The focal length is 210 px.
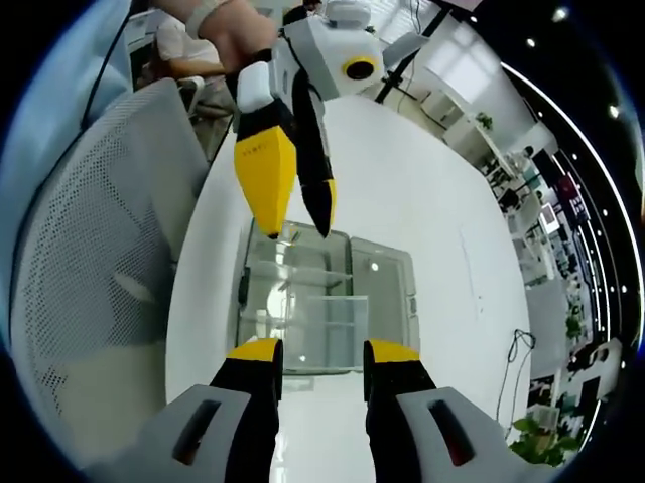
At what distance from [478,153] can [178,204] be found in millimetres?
4292

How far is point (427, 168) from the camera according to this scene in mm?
553

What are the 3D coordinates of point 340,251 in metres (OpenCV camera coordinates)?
(0.021, 0.005, 0.267)

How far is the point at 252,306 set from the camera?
22.4 centimetres

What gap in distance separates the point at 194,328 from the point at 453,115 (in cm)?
514.7

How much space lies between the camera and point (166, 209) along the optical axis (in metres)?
0.217

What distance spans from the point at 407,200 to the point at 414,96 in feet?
16.037

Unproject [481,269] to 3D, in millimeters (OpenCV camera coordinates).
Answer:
(432, 62, 468)

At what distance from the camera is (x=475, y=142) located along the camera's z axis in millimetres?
2666

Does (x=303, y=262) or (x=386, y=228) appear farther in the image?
(x=386, y=228)

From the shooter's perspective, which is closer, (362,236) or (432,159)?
(362,236)

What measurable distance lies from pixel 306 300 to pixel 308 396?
120 mm

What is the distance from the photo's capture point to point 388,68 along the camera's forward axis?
2.015 feet

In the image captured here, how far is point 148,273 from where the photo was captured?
0.658 ft

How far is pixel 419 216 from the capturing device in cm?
42.1

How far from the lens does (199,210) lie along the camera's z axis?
24.0 cm

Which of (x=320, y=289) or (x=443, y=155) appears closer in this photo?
(x=320, y=289)

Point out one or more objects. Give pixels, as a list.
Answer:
- grey mesh office chair [92, 263]
